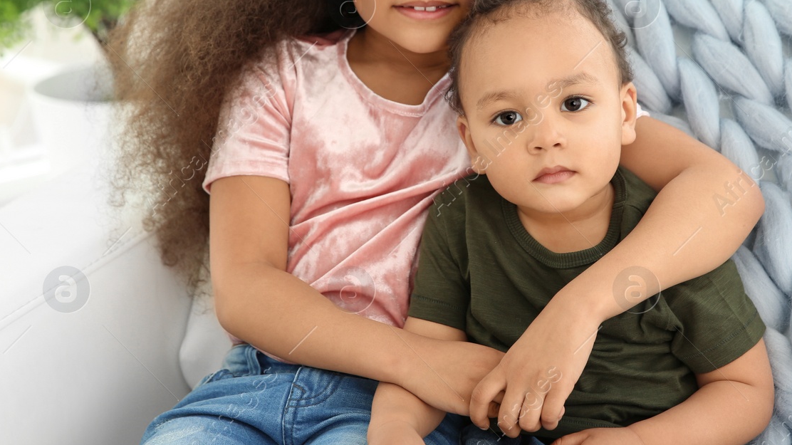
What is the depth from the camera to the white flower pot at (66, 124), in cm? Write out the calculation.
Edges: (63, 70), (92, 159)
Physical size across the line of sight ≈ 13.7 cm
Apparent size = √((92 − 63)² + (159 − 70)²) = 94 px
Focal length ≈ 890 px
Depth = focal length × physical size / apparent size = 890 × 13.7 / 94 = 129.7 cm
